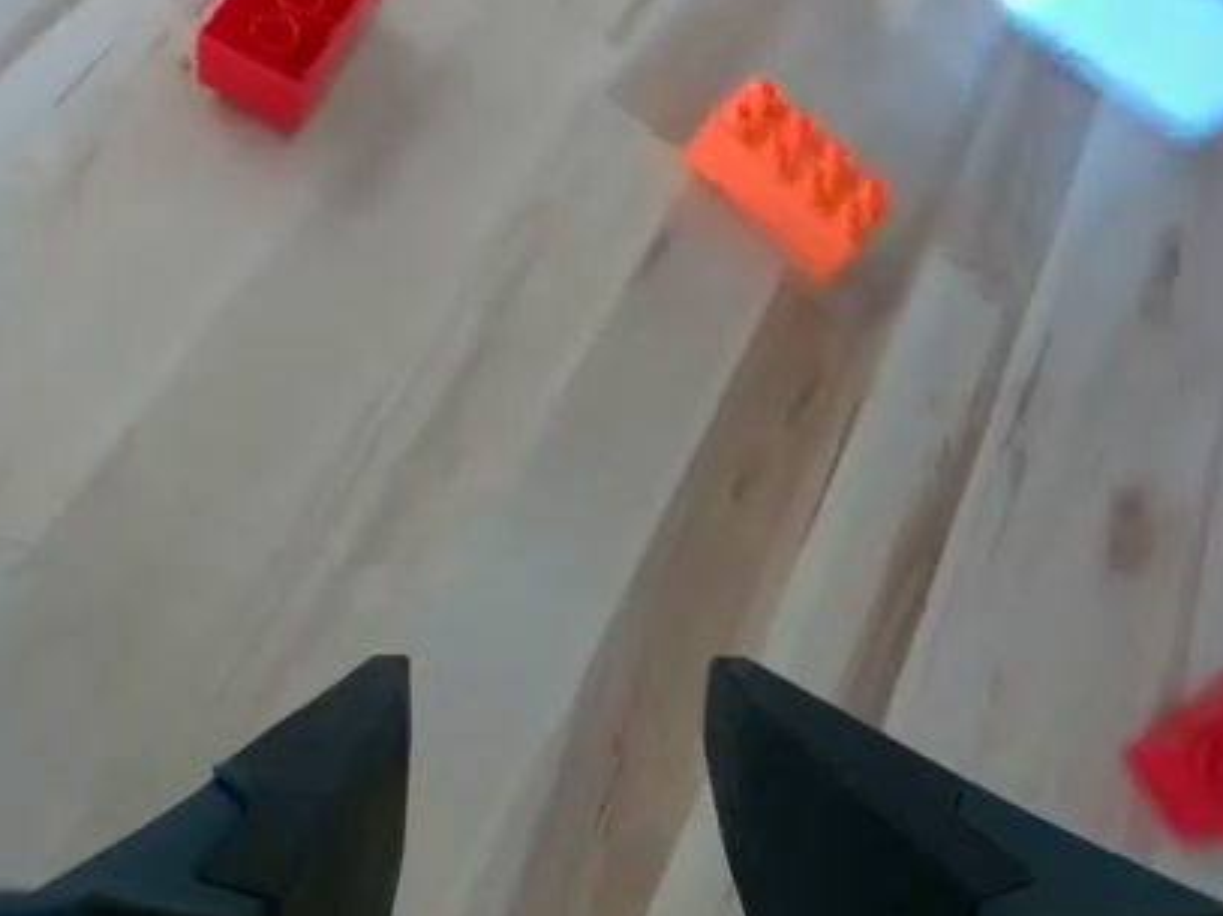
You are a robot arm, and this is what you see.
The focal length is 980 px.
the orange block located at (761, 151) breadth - 3.5 cm
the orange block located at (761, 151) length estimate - 6.4 cm
